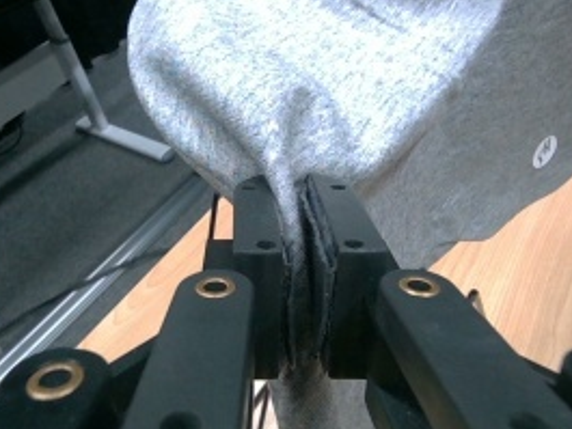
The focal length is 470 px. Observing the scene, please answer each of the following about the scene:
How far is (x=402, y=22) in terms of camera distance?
6.22 inches

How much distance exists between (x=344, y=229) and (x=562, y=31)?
0.494 ft

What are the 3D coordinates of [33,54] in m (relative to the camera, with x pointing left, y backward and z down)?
(0.832, -1.493, -0.526)

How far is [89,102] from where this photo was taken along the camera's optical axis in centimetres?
166.6

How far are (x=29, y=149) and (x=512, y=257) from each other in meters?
1.840

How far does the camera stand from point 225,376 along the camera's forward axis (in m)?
0.057

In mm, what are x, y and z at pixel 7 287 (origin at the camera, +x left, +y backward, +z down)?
(808, -1300, 213)

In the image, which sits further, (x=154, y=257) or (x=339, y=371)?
(x=154, y=257)

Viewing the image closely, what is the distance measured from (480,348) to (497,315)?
370mm

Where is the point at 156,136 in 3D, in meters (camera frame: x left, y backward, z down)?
(0.483, -1.717, -0.287)

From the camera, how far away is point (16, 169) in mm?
1702

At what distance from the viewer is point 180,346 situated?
6.1cm

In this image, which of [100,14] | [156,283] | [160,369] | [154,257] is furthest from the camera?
[100,14]

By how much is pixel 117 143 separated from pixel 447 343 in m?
1.782

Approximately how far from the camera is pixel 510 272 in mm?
424

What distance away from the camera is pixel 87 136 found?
1800 millimetres

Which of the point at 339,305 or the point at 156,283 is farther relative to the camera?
the point at 156,283

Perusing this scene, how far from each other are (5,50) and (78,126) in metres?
0.363

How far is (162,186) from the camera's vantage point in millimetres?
1541

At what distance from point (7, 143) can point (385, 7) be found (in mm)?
2050

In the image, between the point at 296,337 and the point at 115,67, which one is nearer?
the point at 296,337

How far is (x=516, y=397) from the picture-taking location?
55 mm

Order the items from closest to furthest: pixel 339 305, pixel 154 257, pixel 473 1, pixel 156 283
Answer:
pixel 339 305 → pixel 473 1 → pixel 156 283 → pixel 154 257
